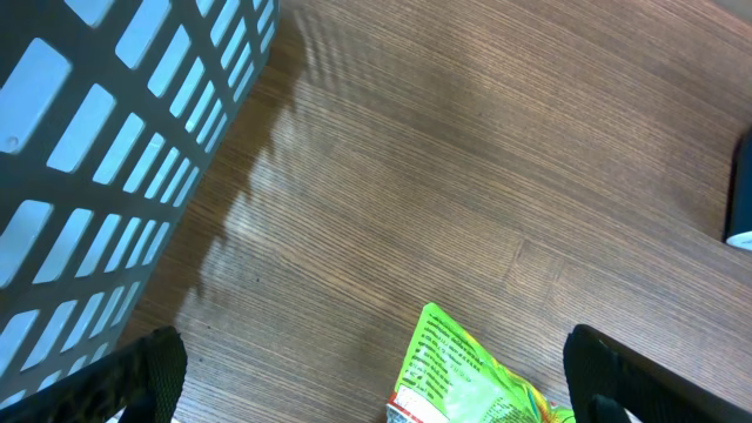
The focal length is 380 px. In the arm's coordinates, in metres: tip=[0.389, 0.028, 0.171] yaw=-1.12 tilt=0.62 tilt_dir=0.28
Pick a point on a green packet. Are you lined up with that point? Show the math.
Green packet: at (455, 387)
Spot straight below the gripper: (345, 299)
Error right in the picture ≈ 0.072 m
Error up in the picture ≈ -0.055 m
Picture right, in the arm's axes = (cos(yaw), sin(yaw)) = (cos(-1.12), sin(-1.12)) = (0.436, -0.900)
Picture up, in the arm's axes = (-sin(yaw), cos(yaw)) = (0.900, 0.436)
Move = error right × picture right + error up × picture up = 0.072 × (0.436, -0.900) + (-0.055) × (0.900, 0.436) = (-0.018, -0.089) m
Target = tip + move = (0.389, 0.028) + (-0.018, -0.089) = (0.371, -0.061) m
Length of the move = √((-0.018)² + (-0.089)²) = 0.091 m
Lined up (within 0.02 m)? 0.091 ≥ 0.02, so no
